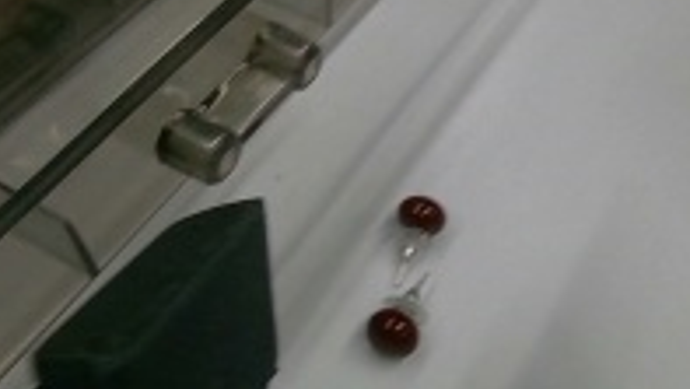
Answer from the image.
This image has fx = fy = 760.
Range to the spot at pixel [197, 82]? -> 13.5 centimetres
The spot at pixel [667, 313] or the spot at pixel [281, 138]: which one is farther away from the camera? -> the spot at pixel [281, 138]
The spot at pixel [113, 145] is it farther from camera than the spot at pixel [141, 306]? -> yes
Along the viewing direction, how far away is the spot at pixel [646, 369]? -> 16.0 centimetres
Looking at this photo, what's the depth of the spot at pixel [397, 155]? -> 19.6 centimetres
